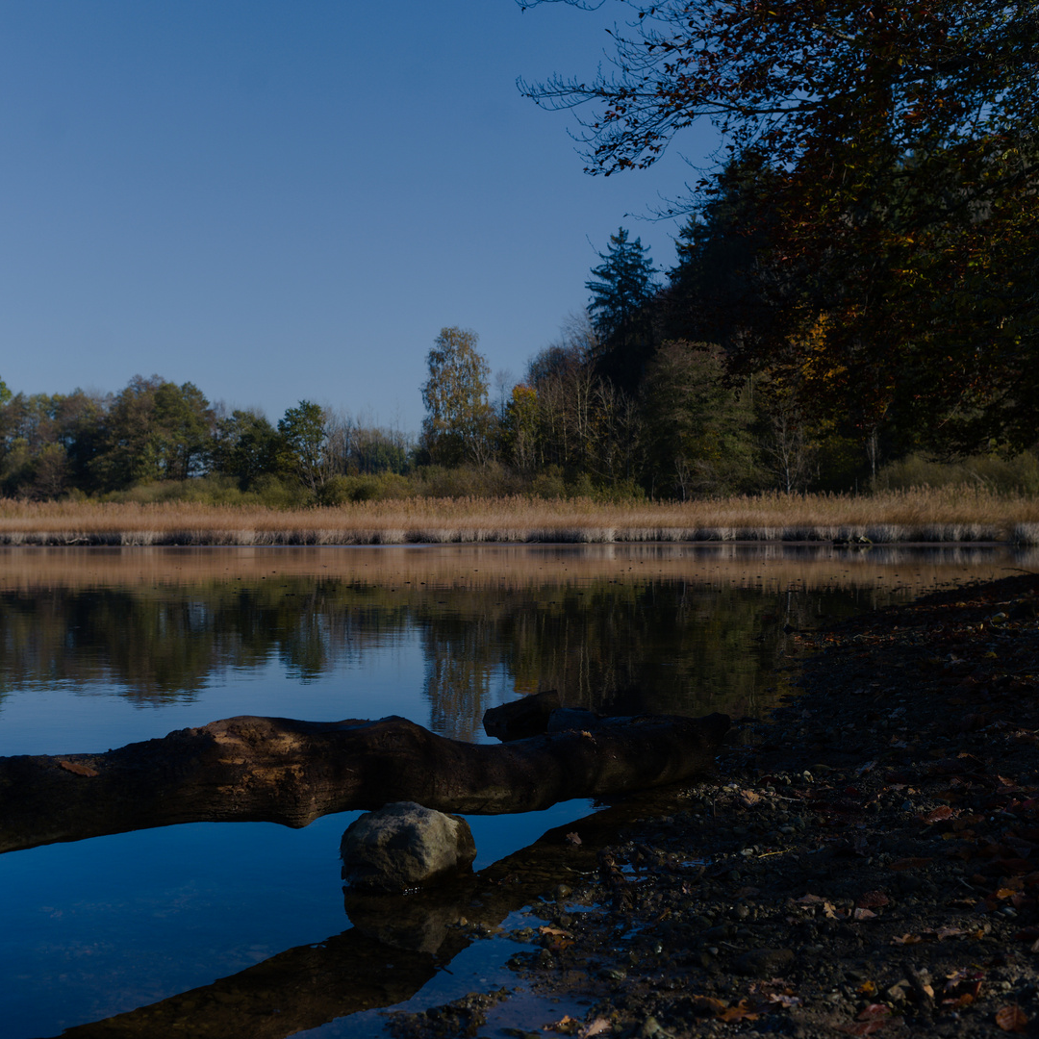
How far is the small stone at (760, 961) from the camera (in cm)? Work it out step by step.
Endpoints: (732, 961), (792, 962)
Physical size ≈ 17.9 cm
Apparent size = sqrt((792 - 732)^2 + (962 - 961)^2) = 60 px
Focal length ≈ 960 px
Distance from the camera = focal length * physical size / apparent size = 960 * 17.9 / 60 = 286.4 cm
